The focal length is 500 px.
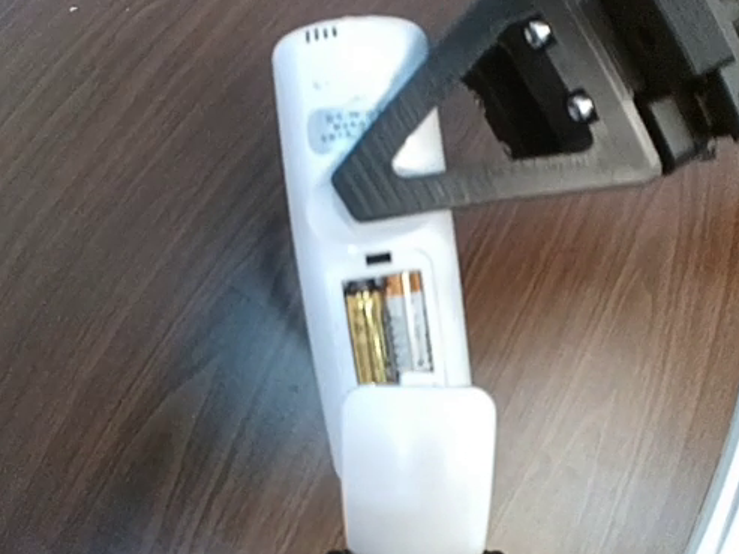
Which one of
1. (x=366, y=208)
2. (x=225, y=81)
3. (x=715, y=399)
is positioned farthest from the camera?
(x=225, y=81)

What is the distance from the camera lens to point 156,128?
27.7 cm

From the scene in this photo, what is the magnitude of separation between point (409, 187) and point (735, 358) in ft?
0.837

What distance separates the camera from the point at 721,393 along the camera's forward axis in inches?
9.41

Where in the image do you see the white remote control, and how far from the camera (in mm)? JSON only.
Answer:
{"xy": [323, 205], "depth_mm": 128}

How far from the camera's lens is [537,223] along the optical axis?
267 mm

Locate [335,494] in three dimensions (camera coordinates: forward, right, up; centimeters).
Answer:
(21.6, -1.7, -10.0)

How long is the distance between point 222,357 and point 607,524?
8.34 inches

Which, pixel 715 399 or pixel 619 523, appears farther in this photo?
pixel 715 399

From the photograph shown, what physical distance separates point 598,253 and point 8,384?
0.337 metres

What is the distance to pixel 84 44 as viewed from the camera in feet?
0.988

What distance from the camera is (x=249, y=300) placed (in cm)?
24.5

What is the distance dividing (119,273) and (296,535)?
0.526ft

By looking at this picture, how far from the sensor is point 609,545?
21.1cm

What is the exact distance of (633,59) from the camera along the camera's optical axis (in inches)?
4.12

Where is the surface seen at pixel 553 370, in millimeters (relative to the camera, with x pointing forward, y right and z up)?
(240, 93, -47)

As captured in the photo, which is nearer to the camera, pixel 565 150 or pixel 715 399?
pixel 565 150

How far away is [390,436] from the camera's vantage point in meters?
0.079
